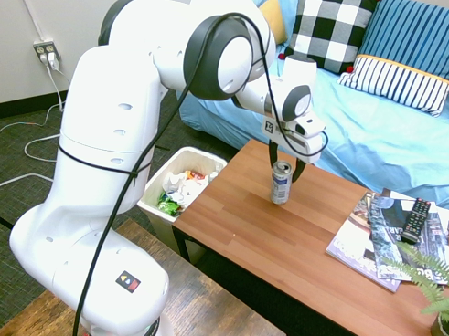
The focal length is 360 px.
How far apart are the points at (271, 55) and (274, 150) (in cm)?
46.8
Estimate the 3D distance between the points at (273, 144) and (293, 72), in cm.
26.9
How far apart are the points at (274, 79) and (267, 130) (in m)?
0.24
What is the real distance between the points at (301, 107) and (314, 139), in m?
0.12
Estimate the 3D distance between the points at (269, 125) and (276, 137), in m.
0.04
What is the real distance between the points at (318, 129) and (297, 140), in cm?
6.9
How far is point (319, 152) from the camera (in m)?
0.93
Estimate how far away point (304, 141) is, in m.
0.93
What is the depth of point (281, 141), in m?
1.00
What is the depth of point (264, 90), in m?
0.81
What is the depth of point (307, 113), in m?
0.91
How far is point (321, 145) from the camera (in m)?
0.92
